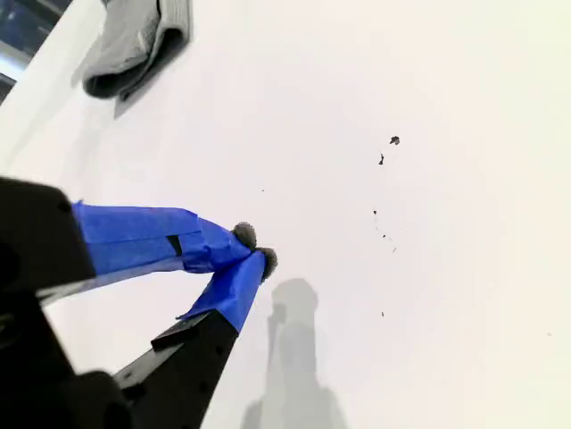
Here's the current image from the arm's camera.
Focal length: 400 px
point (310, 121) z distance from camera	174mm
depth to point (302, 373)	134mm
3D distance between the towel @ (134, 46) and point (310, 121)	196mm
camera range to point (290, 349)	141mm
point (306, 126) observed depth	175mm
the towel @ (134, 46) camera depth	300mm
farther one between point (257, 361) and point (521, 281)	point (257, 361)
